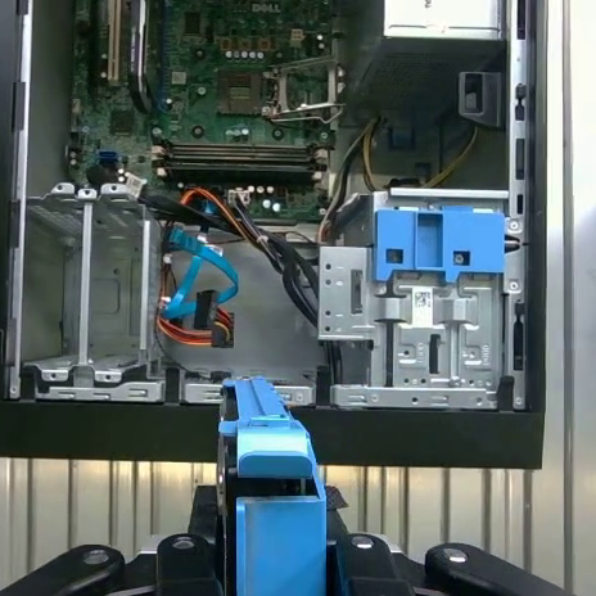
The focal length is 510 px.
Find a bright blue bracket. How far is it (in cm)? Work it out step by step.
Position in the image: (452, 240)
Endpoints: (375, 244), (504, 244)
Size in pixels = 504 - 375 = 129 px
Physical size ~ 8.2 cm
Depth = focal length * physical size / size in pixels = 510 * 8.2 / 129 = 32.4 cm
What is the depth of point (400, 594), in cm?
9.2
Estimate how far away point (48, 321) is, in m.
0.435
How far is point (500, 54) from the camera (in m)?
0.346
